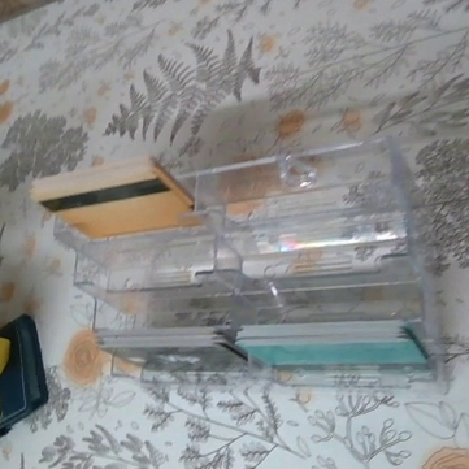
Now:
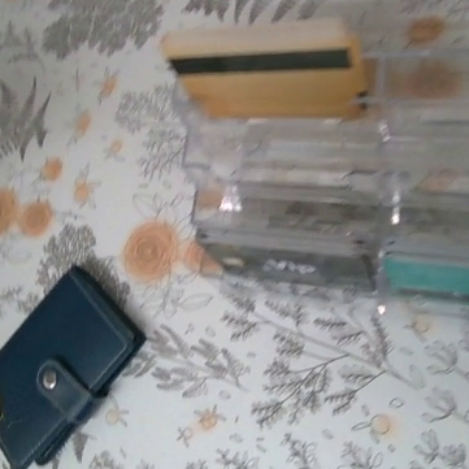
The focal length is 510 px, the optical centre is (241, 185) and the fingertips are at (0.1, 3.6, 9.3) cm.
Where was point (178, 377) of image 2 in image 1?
out of view
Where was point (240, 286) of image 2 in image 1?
[155, 380]
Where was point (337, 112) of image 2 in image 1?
[182, 222]
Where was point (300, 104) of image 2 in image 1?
[150, 221]
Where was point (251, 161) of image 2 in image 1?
[136, 270]
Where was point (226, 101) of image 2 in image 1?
[97, 226]
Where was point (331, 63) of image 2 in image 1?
[156, 188]
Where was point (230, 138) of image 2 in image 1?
[113, 253]
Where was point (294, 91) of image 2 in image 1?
[141, 212]
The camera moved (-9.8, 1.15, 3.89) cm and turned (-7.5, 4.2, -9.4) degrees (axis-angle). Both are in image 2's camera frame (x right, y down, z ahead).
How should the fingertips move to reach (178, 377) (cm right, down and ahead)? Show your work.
Same point in image 1: out of view, so can't triangulate
Estimated depth: about 30.3 cm
Right of the camera = (x - centre x) * depth / focal length = (178 - 241) * 30.3 / 510 = -3.7 cm
Down from the camera = (y - centre y) * depth / focal length = (377 - 185) * 30.3 / 510 = 11.4 cm
From the fingertips = (right, down, depth) - fingertips = (-3.7, 11.4, 30.3) - (0.1, 3.6, 9.3) = (-3.8, 7.8, 21.0) cm
If I closed now, would that point be between the fingertips? no
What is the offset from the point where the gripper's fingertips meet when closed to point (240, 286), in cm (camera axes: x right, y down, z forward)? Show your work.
Same point in image 1: (155, 380)
Lens distortion: small
Corrected for the turn = (155, 380) rotated by (7.5, -4.2, 9.4) degrees = (95, 291)
Parallax in x = 95 - 240 = -145 px
Pixels from centre = 95 - 241 = -146 px
Depth = (focal length * move right - pixels from centre * move ahead) / parallax = (510 * (-9.8) - (-146) * 3.89) / (-145) = (-4998 - (-567.94)) / (-145) = -4430.06 / (-145) = 30.6 cm
Right of the camera = (x - centre x) * depth / focal length = (240 - 241) * 30.6 / 510 = -0.1 cm
Down from the camera = (y - centre y) * depth / focal length = (286 - 185) * 30.6 / 510 = 6.1 cm
From the fingertips = (right, down, depth) - fingertips = (-0.1, 6.1, 30.6) - (0.1, 3.6, 9.3) = (-0.2, 2.5, 21.3) cm
If I closed now, would that point be between the fingertips? no
